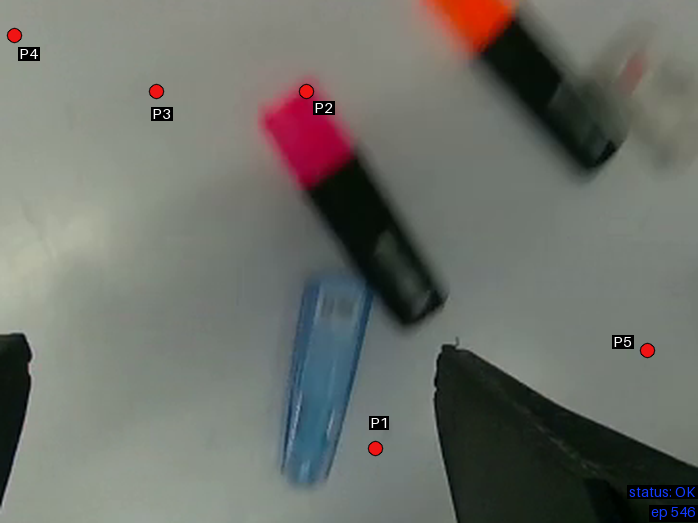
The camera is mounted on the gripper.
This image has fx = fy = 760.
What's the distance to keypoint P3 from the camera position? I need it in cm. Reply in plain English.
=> It's roughly 28.9 centimetres from the lens.
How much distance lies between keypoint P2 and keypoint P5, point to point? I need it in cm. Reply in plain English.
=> Just about 18.7 centimetres.
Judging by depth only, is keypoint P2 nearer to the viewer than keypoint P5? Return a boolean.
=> true
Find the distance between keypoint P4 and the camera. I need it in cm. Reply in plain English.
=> 27.5 centimetres from the camera.
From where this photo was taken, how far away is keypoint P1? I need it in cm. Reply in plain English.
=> Keypoint P1 sits about 31.6 centimetres away.
